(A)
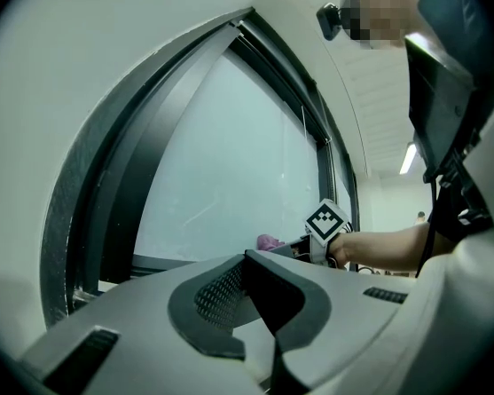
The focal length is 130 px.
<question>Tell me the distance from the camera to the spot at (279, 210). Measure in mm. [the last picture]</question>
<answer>448 mm</answer>
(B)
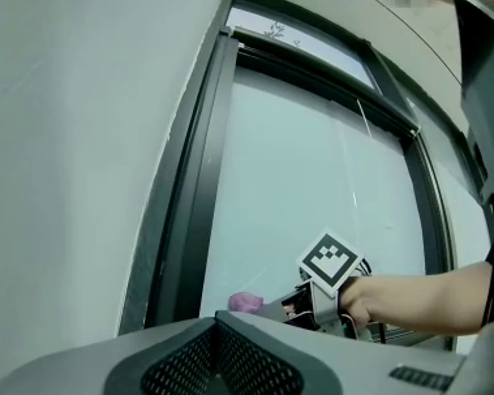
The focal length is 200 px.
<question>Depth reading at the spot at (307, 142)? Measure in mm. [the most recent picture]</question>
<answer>550 mm</answer>
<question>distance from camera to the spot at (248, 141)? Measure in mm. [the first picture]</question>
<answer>372 mm</answer>
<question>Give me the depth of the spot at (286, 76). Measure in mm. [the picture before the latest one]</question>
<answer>463 mm</answer>
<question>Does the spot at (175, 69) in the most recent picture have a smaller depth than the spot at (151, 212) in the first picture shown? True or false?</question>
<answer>False</answer>
